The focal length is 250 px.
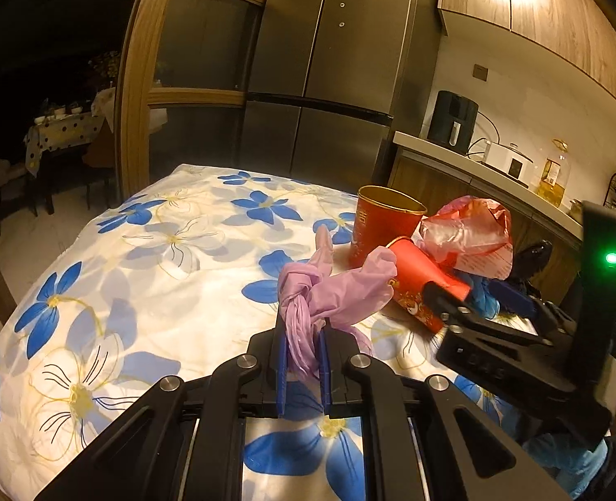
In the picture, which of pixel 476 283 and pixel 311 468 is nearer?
pixel 311 468

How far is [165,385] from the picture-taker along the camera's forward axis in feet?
0.196

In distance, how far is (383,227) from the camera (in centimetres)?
23.5

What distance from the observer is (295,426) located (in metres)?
0.115

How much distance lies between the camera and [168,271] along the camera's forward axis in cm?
19.5

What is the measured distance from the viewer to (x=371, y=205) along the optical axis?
0.227 meters

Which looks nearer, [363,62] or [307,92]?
[363,62]

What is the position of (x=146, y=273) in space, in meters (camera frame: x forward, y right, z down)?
(0.185, -0.137, 0.019)

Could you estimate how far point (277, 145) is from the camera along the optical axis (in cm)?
105.1

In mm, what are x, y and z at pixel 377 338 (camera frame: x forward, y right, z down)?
(192, 56, 71)

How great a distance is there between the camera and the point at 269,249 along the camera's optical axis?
26.5 centimetres

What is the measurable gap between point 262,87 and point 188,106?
1.142 feet

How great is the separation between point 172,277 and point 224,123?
122.6cm

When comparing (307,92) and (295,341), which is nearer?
(295,341)

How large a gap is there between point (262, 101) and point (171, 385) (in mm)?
1213

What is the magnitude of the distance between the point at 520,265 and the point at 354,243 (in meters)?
0.208

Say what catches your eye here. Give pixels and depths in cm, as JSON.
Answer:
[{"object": "steel fridge", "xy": [316, 85], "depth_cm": 84.4}, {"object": "knotted purple glove", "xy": [333, 286], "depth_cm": 10.3}, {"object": "counter", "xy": [481, 170], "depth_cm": 73.6}, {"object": "flowered tablecloth", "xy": [139, 270], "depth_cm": 18.5}]

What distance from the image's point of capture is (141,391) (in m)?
0.105
